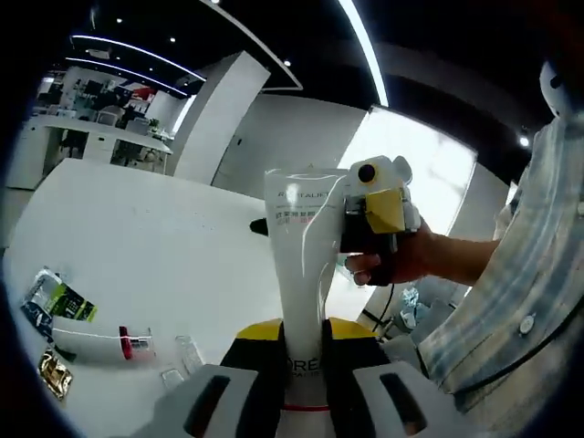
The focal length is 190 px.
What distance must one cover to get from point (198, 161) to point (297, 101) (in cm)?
196.4

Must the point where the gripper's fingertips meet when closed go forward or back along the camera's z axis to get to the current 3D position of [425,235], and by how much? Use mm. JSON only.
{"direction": "forward", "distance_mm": 71}

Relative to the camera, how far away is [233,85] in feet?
6.618

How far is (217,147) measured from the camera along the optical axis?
248.7 cm

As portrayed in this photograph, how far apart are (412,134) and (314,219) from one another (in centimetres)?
288.9

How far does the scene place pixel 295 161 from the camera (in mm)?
2823

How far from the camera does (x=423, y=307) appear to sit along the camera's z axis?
1206 millimetres

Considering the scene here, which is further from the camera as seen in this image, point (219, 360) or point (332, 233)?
point (219, 360)

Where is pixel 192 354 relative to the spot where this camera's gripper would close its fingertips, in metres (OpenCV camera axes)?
(-0.141, 0.115, 0.063)

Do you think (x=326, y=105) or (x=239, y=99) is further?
(x=326, y=105)

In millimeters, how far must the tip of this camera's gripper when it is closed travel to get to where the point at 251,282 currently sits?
385

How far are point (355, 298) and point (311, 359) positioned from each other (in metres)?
0.677

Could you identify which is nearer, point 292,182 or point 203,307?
point 292,182

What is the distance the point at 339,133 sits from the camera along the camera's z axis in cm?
255.8

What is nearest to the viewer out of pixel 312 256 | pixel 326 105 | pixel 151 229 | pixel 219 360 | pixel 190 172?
pixel 312 256

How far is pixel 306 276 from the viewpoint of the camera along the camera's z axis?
3.57 inches

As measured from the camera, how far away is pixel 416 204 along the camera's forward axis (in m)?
2.127

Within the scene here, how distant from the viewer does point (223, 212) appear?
86.3cm

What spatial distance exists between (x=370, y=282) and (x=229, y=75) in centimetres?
294.6

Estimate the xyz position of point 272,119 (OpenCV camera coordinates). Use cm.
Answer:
(-51.2, -199.6, 301.8)

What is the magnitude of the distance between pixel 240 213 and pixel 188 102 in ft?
17.645

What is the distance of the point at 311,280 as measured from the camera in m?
0.091

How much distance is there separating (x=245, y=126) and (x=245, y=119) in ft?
0.689

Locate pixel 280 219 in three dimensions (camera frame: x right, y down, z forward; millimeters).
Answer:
(-10, -5, 93)

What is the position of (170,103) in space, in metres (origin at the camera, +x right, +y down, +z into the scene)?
(-3.838, -3.722, 3.732)

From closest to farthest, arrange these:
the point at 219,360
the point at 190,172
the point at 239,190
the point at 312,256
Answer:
1. the point at 312,256
2. the point at 219,360
3. the point at 190,172
4. the point at 239,190

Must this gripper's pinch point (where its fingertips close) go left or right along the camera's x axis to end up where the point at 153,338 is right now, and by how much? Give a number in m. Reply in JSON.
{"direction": "left", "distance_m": 0.215}
